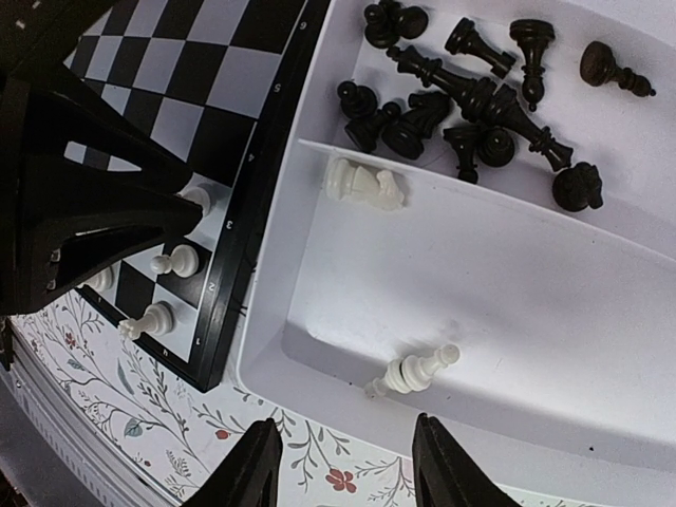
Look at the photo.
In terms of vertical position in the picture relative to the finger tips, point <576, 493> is further down.
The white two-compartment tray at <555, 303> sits 0.101 metres from the gripper's fingertips.
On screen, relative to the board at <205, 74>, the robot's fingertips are lower.
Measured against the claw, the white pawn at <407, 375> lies right.
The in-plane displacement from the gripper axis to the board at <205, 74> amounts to 0.067 metres to the left and 0.100 metres up.
